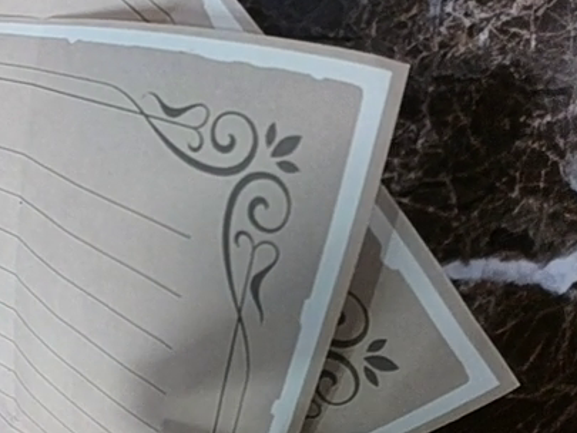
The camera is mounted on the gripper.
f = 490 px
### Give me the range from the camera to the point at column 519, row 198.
8.8 cm

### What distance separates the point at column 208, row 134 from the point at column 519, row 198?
6.0 cm

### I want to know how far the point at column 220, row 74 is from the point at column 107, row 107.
3.0 cm

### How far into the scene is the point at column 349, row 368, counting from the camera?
8.2 cm

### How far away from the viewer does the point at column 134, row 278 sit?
9.7 cm

